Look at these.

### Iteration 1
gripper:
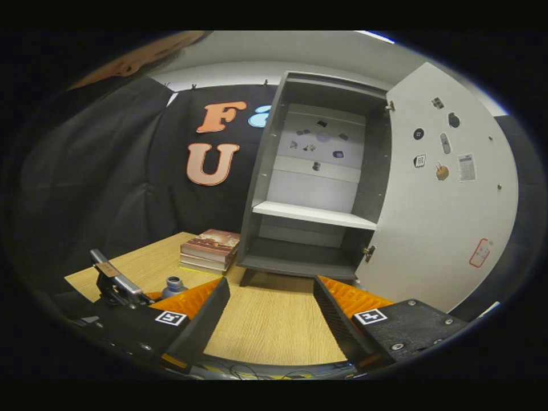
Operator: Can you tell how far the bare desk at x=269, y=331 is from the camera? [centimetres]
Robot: 35.3
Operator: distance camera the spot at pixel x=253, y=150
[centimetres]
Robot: 95.8
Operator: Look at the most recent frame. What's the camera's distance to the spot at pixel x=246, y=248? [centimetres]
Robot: 58.1
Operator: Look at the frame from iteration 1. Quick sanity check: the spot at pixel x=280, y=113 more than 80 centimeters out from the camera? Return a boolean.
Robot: false

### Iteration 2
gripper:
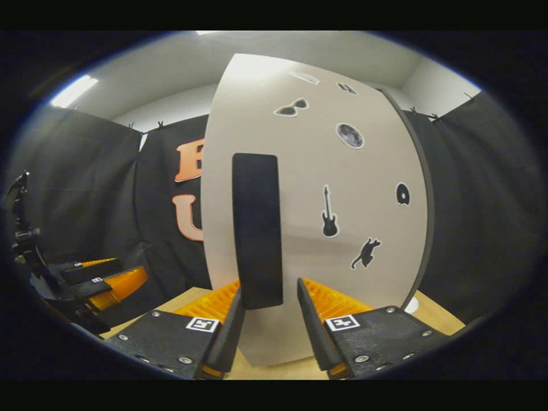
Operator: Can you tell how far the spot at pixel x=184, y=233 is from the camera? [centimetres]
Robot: 92.5
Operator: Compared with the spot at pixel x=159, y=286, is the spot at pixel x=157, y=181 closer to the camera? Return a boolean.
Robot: false
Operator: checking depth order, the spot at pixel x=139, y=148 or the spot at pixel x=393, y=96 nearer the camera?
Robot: spot at pixel x=139, y=148
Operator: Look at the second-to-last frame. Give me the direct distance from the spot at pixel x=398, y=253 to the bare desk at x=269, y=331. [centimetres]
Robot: 38.1
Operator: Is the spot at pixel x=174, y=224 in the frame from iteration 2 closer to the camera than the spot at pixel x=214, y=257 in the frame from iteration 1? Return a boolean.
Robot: false
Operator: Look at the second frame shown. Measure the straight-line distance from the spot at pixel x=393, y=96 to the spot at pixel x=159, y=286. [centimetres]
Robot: 337.6
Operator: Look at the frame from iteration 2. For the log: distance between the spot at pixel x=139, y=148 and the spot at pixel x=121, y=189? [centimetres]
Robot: 41.4
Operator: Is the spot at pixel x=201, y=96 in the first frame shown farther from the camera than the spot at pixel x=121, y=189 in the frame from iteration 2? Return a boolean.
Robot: true
